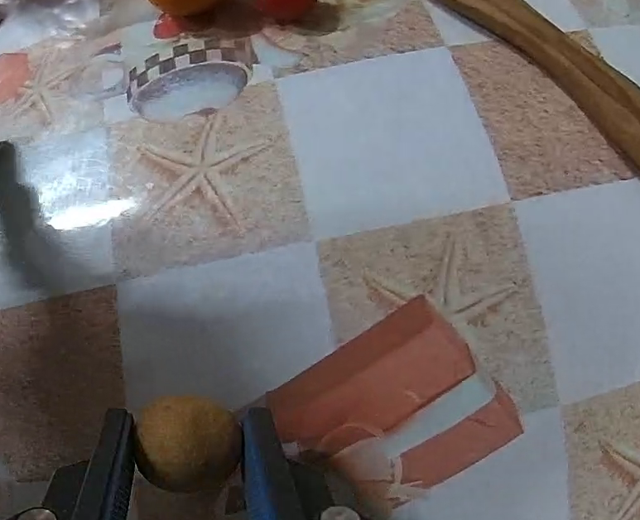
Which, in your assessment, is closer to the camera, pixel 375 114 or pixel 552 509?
pixel 552 509

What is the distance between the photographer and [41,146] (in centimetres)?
17.5

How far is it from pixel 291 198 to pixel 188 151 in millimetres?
41

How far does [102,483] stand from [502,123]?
15.9cm

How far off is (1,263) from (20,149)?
0.162 ft

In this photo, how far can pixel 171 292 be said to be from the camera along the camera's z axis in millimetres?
154

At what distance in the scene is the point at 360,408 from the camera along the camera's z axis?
141 millimetres

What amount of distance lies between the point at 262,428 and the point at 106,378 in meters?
0.07

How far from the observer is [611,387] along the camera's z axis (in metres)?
0.14

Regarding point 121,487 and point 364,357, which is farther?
point 364,357

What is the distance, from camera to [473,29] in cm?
17.6

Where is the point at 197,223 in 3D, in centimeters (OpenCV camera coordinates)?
(-3.9, -1.2, 16.1)

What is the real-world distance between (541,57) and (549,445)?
12.7cm

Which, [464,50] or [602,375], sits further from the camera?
[464,50]

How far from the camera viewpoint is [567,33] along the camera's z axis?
6.78 inches

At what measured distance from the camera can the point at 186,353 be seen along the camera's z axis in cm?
14.8

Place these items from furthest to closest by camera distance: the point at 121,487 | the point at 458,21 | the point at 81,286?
the point at 458,21 → the point at 81,286 → the point at 121,487

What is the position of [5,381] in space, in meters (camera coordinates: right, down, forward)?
(-0.108, 0.042, 0.149)

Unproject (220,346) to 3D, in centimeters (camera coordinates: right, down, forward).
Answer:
(-2.9, 2.6, 14.8)

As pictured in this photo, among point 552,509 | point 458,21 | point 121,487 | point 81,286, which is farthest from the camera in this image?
point 458,21

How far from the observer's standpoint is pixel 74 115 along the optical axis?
178 mm

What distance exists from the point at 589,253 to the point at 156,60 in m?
0.17

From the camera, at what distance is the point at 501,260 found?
0.494ft
